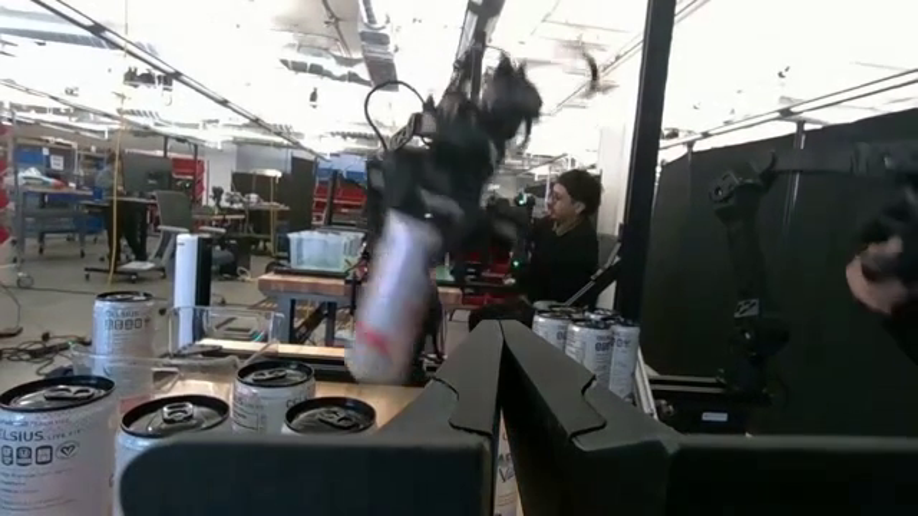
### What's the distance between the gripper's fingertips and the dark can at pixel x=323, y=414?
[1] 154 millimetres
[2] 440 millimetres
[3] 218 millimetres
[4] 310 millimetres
3

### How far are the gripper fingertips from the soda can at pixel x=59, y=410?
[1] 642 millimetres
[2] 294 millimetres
2

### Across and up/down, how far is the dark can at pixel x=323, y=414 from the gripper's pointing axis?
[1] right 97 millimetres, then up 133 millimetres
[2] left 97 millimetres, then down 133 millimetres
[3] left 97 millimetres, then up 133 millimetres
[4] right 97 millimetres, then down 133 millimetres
2

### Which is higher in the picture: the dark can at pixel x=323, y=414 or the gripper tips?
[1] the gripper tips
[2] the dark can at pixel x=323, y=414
1

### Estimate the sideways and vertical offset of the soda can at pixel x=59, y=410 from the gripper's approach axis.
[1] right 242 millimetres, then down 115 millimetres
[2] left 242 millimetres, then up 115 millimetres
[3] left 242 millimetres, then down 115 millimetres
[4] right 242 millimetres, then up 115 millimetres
3

